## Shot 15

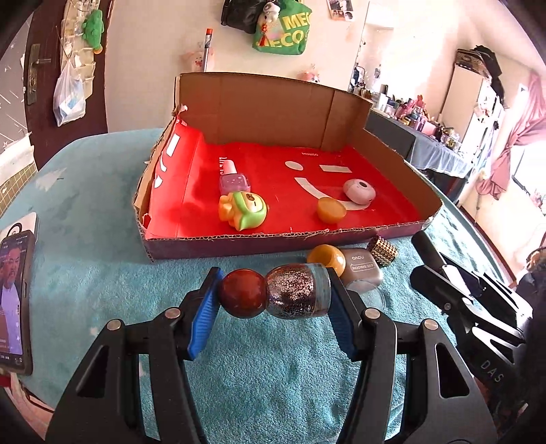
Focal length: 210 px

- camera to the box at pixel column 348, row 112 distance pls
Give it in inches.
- 14.7 inches.
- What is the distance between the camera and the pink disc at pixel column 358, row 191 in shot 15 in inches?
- 11.1 inches.
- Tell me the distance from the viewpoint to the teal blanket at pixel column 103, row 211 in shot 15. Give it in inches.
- 7.8 inches.
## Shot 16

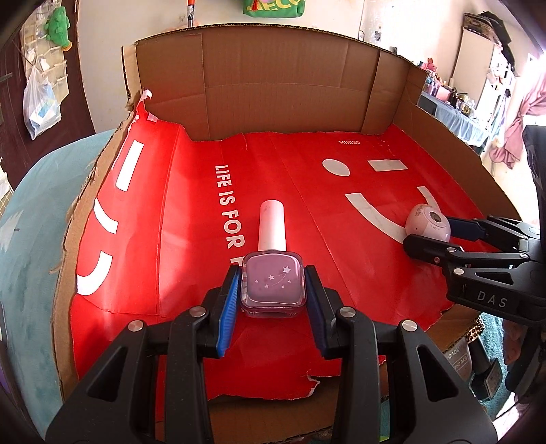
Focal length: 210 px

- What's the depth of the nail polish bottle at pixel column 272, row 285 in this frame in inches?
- 4.1 inches.
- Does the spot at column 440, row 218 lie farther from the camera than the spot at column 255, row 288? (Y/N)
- Y.
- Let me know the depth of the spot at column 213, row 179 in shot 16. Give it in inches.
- 7.3 inches.
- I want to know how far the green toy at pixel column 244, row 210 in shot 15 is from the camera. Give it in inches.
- 7.7 inches.
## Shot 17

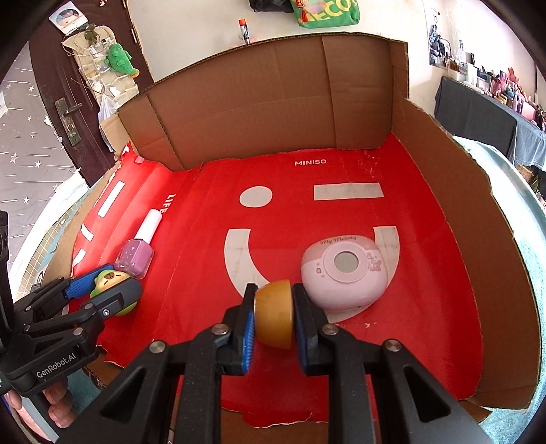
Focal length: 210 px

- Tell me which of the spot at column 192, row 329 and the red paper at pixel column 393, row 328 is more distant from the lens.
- The spot at column 192, row 329.
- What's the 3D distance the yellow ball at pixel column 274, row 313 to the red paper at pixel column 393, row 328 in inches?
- 2.9 inches.
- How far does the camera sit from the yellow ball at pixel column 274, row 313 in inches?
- 3.6 inches.
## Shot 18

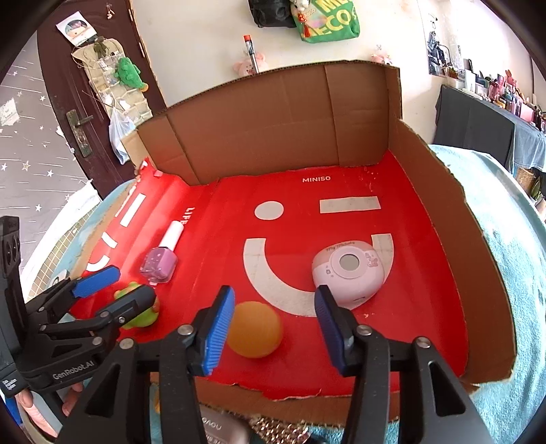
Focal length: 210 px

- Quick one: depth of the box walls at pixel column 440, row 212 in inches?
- 4.6 inches.
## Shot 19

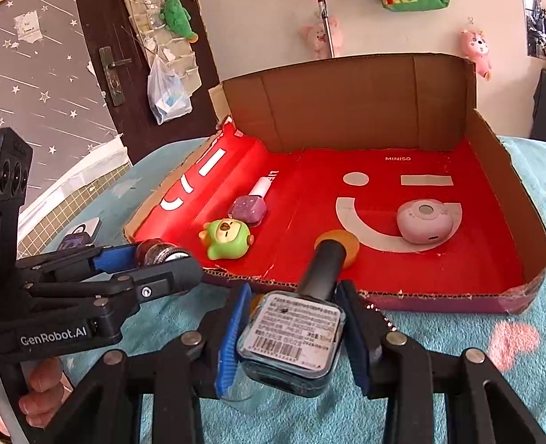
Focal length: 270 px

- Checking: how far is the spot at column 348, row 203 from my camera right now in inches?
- 11.1 inches.
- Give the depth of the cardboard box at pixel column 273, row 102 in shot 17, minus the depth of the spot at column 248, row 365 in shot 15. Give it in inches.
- 2.7 inches.
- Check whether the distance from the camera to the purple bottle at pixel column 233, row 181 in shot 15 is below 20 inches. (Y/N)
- Y.
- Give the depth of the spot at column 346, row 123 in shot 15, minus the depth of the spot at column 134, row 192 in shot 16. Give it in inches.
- 10.3 inches.
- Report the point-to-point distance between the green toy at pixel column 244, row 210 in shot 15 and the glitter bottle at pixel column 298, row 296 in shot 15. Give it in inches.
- 4.6 inches.
